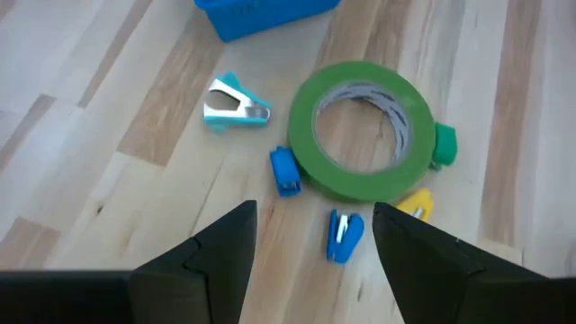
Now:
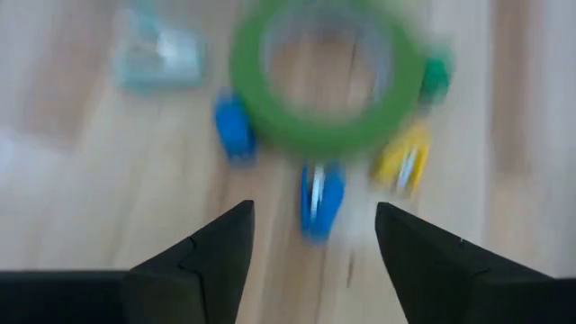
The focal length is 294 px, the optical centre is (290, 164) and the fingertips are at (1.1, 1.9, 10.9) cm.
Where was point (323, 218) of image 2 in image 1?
[345, 248]
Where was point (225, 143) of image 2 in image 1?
[276, 176]
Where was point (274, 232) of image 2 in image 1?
[304, 253]
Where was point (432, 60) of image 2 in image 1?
[441, 141]
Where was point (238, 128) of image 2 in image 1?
[287, 165]
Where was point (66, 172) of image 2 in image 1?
[154, 187]
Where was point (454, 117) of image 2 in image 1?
[455, 187]
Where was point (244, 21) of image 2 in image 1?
[304, 84]
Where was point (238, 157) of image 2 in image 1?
[285, 192]
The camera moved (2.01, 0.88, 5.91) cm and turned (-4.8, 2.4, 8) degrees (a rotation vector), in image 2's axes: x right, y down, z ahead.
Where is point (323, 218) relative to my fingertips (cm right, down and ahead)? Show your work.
In image 1: (345, 248)
Lens distortion: small
Corrected for the turn = (345, 248) rotated by (4.8, -2.4, -8) degrees = (341, 214)
Disparity in x = 341 - 323 = 18 px
Pixels from centre = 341 - 290 = 51 px
Depth = (focal length · move right - pixels from centre · move ahead) / disparity = (294 · 2.01 - 51 · 5.91) / 18 = (590.94 - 301.41) / 18 = 289.53 / 18 = 16.1 cm
Right of the camera = (x - centre x) · depth / focal length = (323 - 290) · 16.1 / 294 = 1.8 cm
Down from the camera = (y - centre y) · depth / focal length = (218 - 164) · 16.1 / 294 = 3.0 cm
Offset = (right, down, depth) - fingertips = (1.8, 3.0, 16.1) - (1.1, 1.9, 10.9) = (0.7, 1.1, 5.2) cm
Between the fingers? no
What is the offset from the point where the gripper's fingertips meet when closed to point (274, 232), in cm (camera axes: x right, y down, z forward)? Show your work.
In image 1: (304, 253)
Lens distortion: small
Corrected for the turn = (304, 253) rotated by (4.8, -2.4, -8) degrees = (302, 225)
Disparity in x = 302 - 274 = 28 px
Pixels from centre = 302 - 290 = 12 px
Depth = (focal length · move right - pixels from centre · move ahead) / disparity = (294 · 2.01 - 12 · 5.91) / 28 = (590.94 - 70.92) / 28 = 520.02 / 28 = 18.6 cm
Right of the camera = (x - centre x) · depth / focal length = (274 - 290) · 18.6 / 294 = -1.0 cm
Down from the camera = (y - centre y) · depth / focal length = (232 - 164) · 18.6 / 294 = 4.3 cm
Offset = (right, down, depth) - fingertips = (-1.0, 4.3, 18.6) - (1.1, 1.9, 10.9) = (-2.1, 2.4, 7.7) cm
Between the fingers? no
